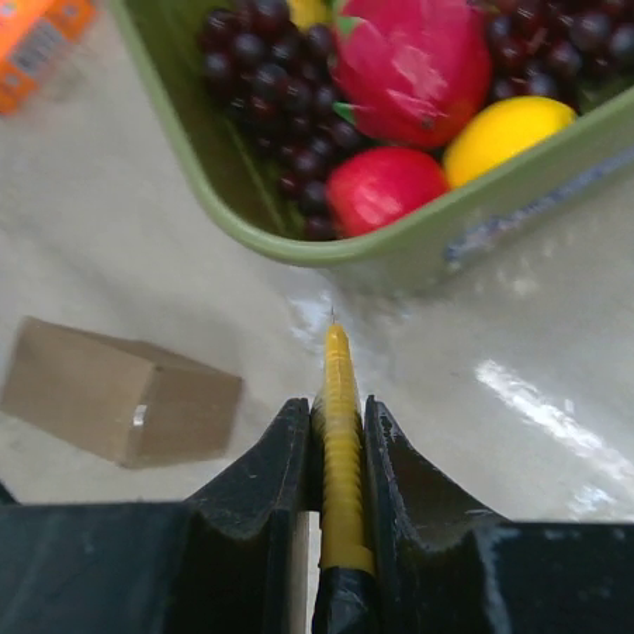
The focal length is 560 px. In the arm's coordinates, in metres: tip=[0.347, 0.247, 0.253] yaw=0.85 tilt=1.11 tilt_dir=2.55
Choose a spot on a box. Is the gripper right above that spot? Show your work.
Box: at (130, 401)
Where the gripper would land: (337, 412)
Offset right in the image ≈ -0.154 m
Offset up in the image ≈ 0.021 m
Image right, in the arm's axes = (cos(yaw), sin(yaw)) = (cos(0.85), sin(0.85)) = (0.660, 0.751)
Image up, in the arm's axes = (-sin(yaw), cos(yaw)) = (-0.751, 0.660)
Move = offset right × image right + offset up × image up = -0.154 × (0.660, 0.751) + 0.021 × (-0.751, 0.660) = (-0.117, -0.102) m
Goal = tip + move = (0.347, 0.247) + (-0.117, -0.102) = (0.230, 0.145) m
Distance to move = √((-0.117)² + (-0.102)²) = 0.155 m
Lined up (within 0.02 m)? 0.155 ≥ 0.02, so no
